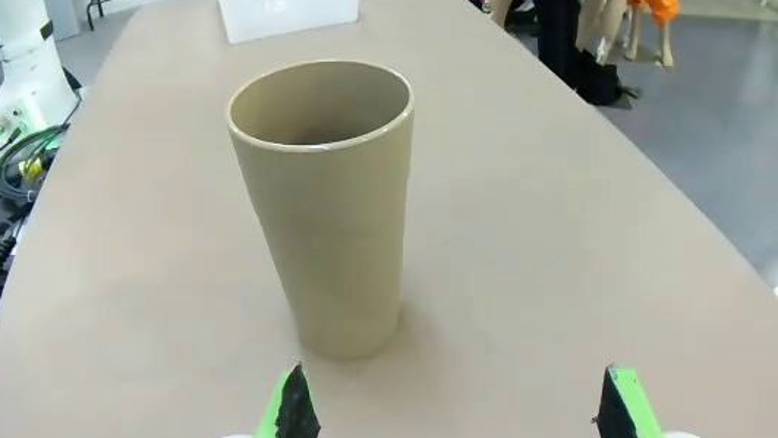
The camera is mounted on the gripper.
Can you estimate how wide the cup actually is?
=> 2.9in
